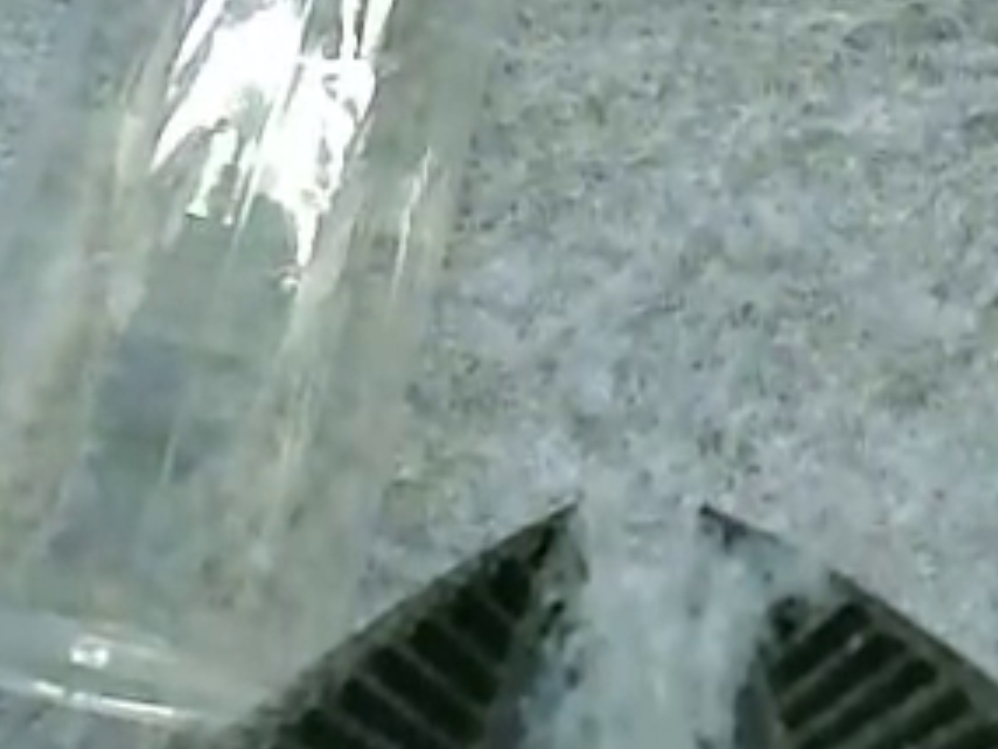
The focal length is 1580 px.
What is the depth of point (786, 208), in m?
0.186
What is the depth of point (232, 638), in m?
0.162
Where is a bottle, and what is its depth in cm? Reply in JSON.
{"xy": [141, 509], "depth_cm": 16.7}
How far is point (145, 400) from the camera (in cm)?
17.1
